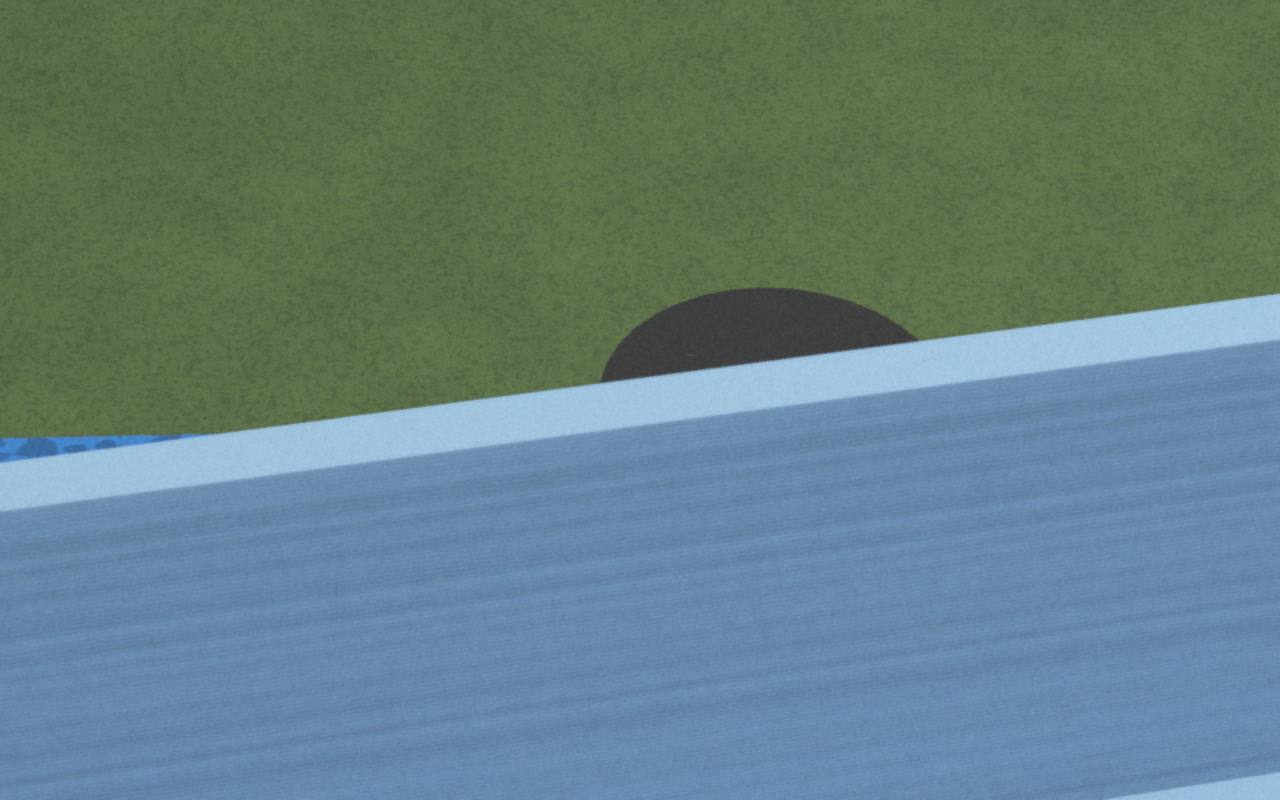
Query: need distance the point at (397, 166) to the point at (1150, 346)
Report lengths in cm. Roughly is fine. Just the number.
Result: 157
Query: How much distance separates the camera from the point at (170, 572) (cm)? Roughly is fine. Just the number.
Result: 45
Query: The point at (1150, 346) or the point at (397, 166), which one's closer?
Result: point at (1150, 346)
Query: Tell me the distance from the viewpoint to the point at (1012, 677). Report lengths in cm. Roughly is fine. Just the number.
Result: 49
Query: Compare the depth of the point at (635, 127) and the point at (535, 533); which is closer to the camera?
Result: point at (535, 533)
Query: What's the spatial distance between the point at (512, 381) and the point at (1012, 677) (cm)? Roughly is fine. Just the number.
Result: 141
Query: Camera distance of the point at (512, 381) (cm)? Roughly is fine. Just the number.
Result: 190
